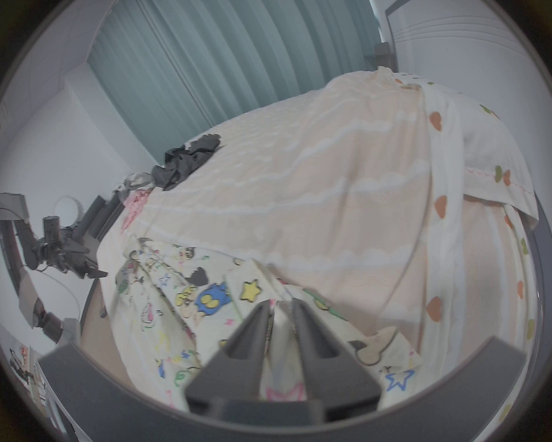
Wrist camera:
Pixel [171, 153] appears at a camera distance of 663mm.
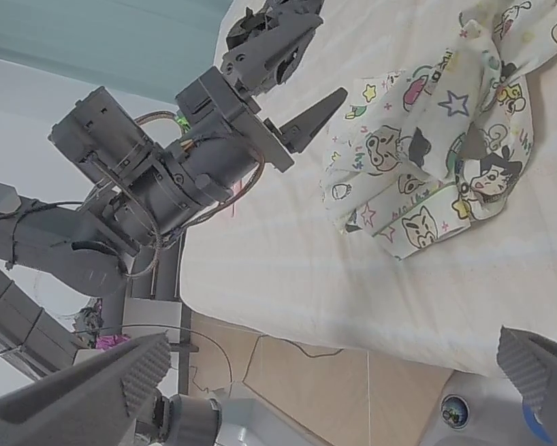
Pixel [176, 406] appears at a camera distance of 468mm.
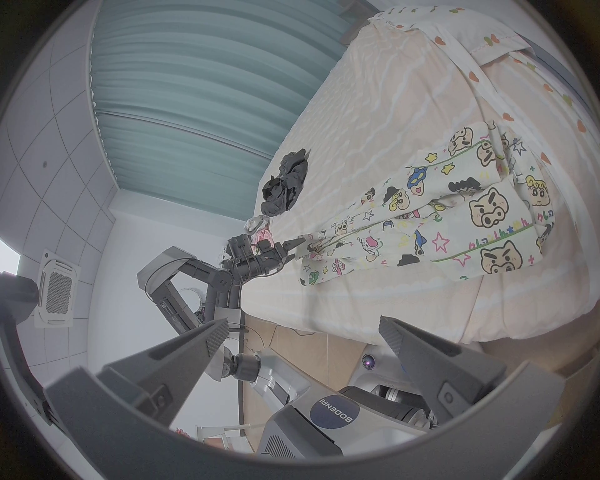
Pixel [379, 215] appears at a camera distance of 295mm.
